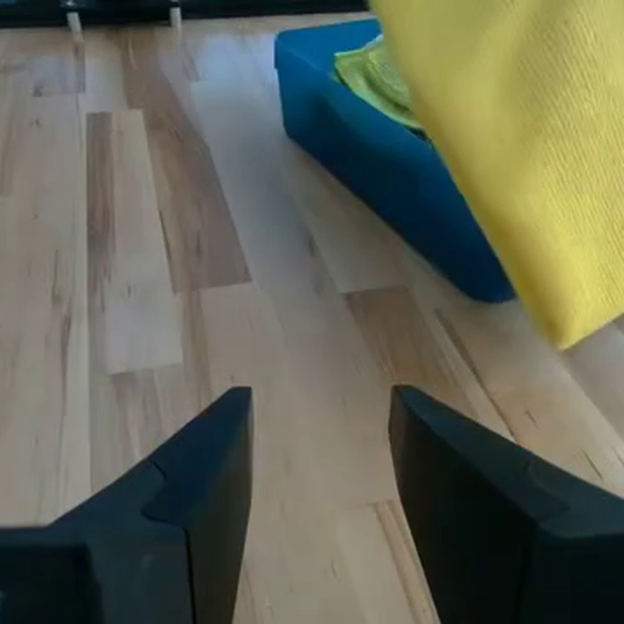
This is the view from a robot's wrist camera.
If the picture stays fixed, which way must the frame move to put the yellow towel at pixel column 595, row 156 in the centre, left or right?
Right
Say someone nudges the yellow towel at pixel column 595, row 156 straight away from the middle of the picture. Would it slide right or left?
Right
